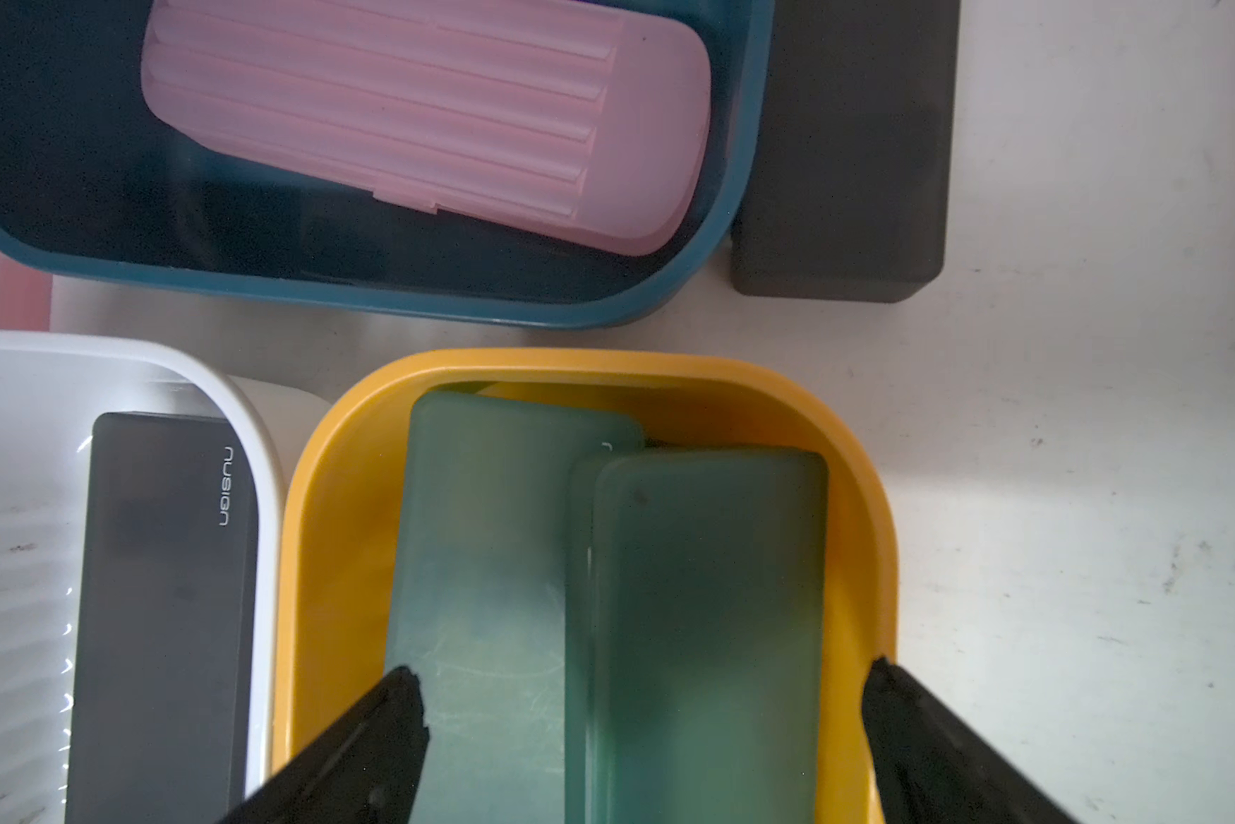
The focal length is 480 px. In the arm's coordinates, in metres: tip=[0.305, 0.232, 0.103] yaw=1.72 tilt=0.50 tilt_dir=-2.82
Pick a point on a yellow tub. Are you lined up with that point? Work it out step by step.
Yellow tub: pixel (332, 507)
Going straight down, the gripper lands at: (647, 669)
Error right in the picture ≈ -0.093 m
Error up in the picture ≈ 0.028 m
Picture right, in the arm's axes = (cos(yaw), sin(yaw)) = (cos(1.72), sin(1.72)) = (-0.149, 0.989)
Picture up, in the arm's axes = (-sin(yaw), cos(yaw)) = (-0.989, -0.149)
Move = error right * picture right + error up * picture up = -0.093 * (-0.149, 0.989) + 0.028 * (-0.989, -0.149) = (-0.014, -0.096) m
Goal = tip + move = (0.305, 0.232) + (-0.014, -0.096) = (0.291, 0.136) m
Distance to move = sqrt((-0.014)^2 + (-0.096)^2) = 0.097 m
Lined up (within 0.02 m)? 0.097 >= 0.02, so no
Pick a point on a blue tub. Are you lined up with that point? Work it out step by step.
Blue tub: pixel (97, 195)
Going straight down, the gripper lands at: (647, 669)
Error right in the picture ≈ -0.205 m
Error up in the picture ≈ 0.127 m
Picture right, in the arm's axes = (cos(yaw), sin(yaw)) = (cos(1.72), sin(1.72)) = (-0.149, 0.989)
Picture up, in the arm's axes = (-sin(yaw), cos(yaw)) = (-0.989, -0.149)
Move = error right * picture right + error up * picture up = -0.205 * (-0.149, 0.989) + 0.127 * (-0.989, -0.149) = (-0.095, -0.222) m
Goal = tip + move = (0.305, 0.232) + (-0.095, -0.222) = (0.210, 0.010) m
Distance to move = sqrt((-0.095)^2 + (-0.222)^2) = 0.241 m
Lined up (within 0.02 m)? 0.241 >= 0.02, so no
